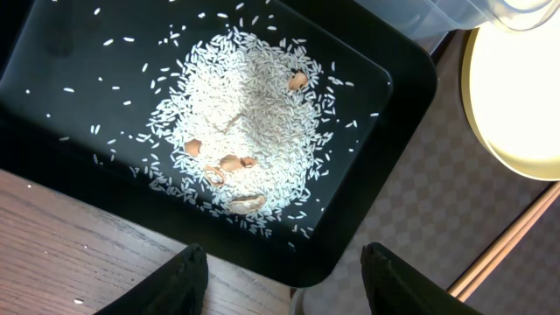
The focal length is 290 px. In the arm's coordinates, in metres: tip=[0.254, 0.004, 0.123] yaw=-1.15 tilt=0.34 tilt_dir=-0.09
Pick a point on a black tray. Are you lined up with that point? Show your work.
Black tray: at (59, 58)
Where the gripper would land: (253, 175)
Offset right in the image: about -0.130 m
Offset up in the image: about 0.083 m
Image right, in the arm's axes = (cos(yaw), sin(yaw)) = (cos(-1.15), sin(-1.15)) = (0.408, -0.913)
Image up, in the arm's axes = (-sin(yaw), cos(yaw)) = (0.913, 0.408)
Move = offset right * image right + offset up * image up = -0.130 * (0.408, -0.913) + 0.083 * (0.913, 0.408) = (0.023, 0.153) m
Goal = tip + move = (0.254, 0.004) + (0.023, 0.153) = (0.277, 0.157) m
Distance to move = sqrt(0.023^2 + 0.153^2) = 0.155 m
Lined up (within 0.02 m)? 0.155 >= 0.02, so no
